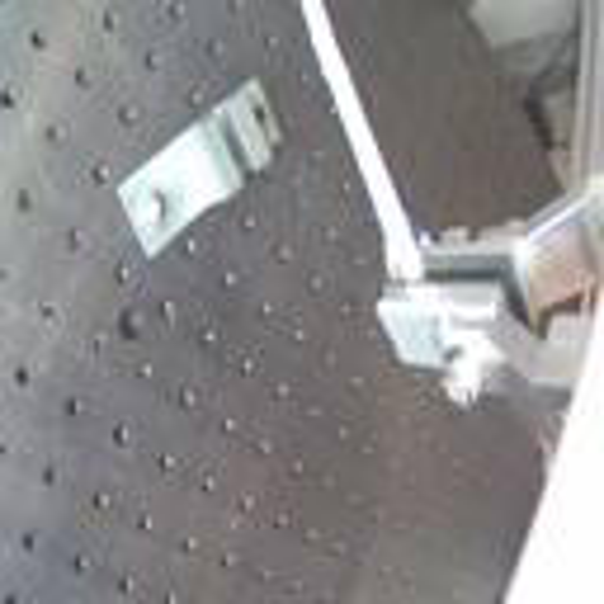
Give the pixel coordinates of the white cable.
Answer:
[356,120]

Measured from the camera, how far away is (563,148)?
1.201m

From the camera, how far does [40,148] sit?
0.643 ft

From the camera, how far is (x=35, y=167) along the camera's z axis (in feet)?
0.640

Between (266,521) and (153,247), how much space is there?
12.7 cm

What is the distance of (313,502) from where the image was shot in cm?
28.5

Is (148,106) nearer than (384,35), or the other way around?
(148,106)

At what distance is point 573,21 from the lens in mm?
881

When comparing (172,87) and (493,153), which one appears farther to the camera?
(493,153)

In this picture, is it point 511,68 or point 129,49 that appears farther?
point 511,68

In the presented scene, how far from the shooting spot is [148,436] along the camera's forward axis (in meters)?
0.227

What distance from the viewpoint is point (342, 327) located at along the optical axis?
0.975 ft

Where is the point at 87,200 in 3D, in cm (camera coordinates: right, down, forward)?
(-9.4, -3.5, 20.9)

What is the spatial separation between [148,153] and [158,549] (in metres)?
0.144

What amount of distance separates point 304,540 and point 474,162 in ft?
0.830

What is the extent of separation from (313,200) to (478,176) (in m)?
0.172

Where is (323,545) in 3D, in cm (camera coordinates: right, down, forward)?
(1.5, 10.8, 29.0)

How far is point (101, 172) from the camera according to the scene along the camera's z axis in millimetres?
213
